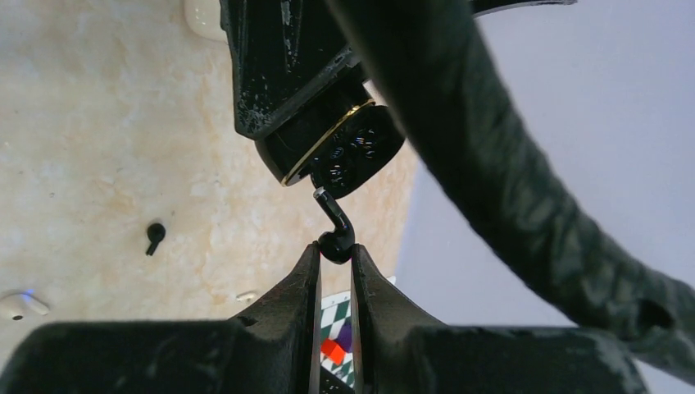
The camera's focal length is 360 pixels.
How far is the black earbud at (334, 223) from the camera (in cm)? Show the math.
Actual size ≈ 2.6 cm
Opposite edges: (332, 197), (339, 263)
Size in the image = √((339 − 332)² + (263 − 197)²) = 66 px
Distance = focal length × actual size / size in the image = 360 × 2.6 / 66 = 14.2 cm
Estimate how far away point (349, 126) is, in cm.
13.4
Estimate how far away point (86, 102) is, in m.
0.246
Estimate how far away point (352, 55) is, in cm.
10.4
